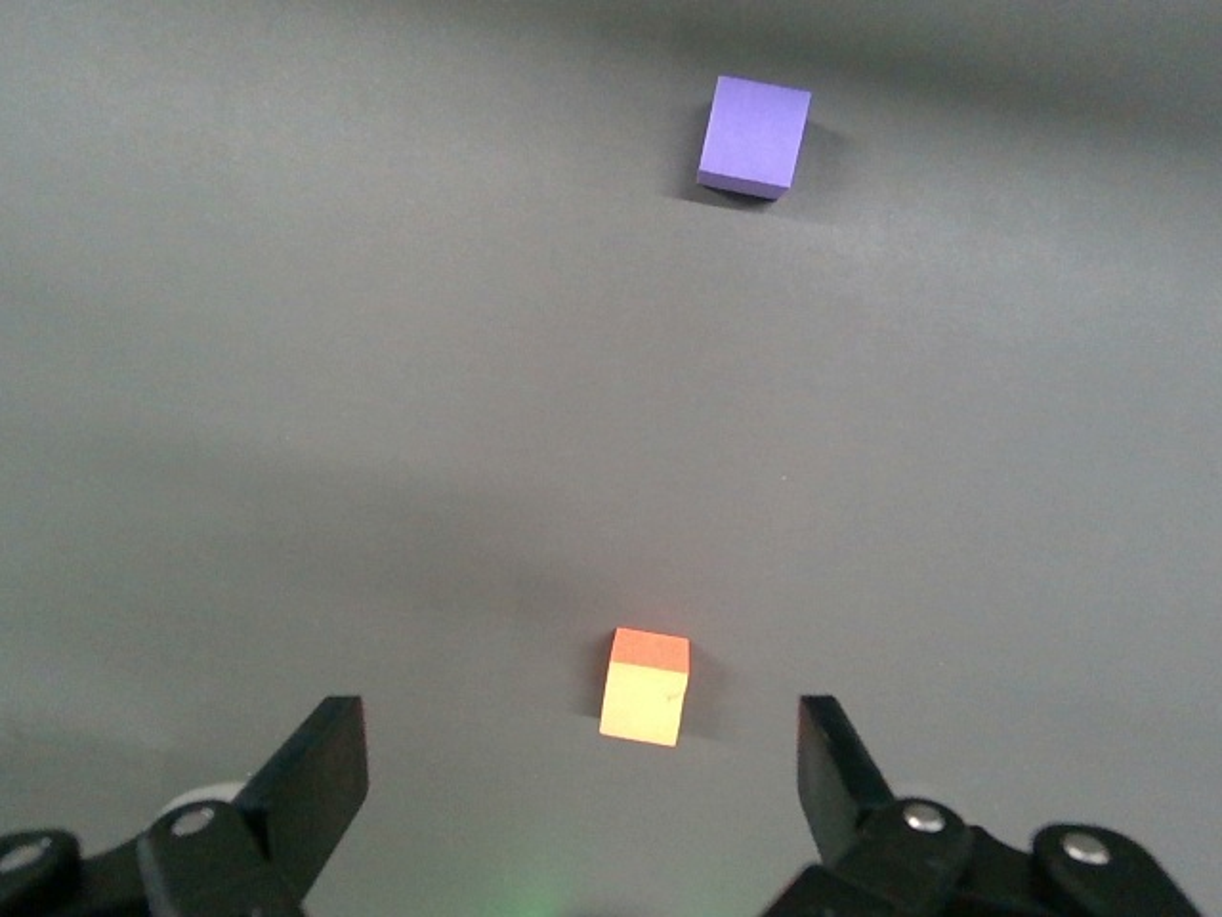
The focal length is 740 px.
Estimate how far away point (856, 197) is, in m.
0.53
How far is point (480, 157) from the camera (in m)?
0.55
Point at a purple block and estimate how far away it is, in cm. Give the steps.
Position in the image: (753, 136)
Opposite edges: (707, 128), (799, 148)
Span in pixels = √((799 − 707)² + (148 − 128)²) = 94 px
Real span ≈ 6.1 cm
Distance from the camera = focal length × real span / span in pixels = 740 × 6.1 / 94 = 48.0 cm
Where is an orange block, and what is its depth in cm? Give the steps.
Position in the image: (648, 684)
Opposite edges: (636, 740), (655, 633)
Span in pixels = √((655 − 636)² + (740 − 633)²) = 109 px
Real span ≈ 8.4 cm
Distance from the camera = focal length × real span / span in pixels = 740 × 8.4 / 109 = 57.0 cm
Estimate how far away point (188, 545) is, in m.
0.63
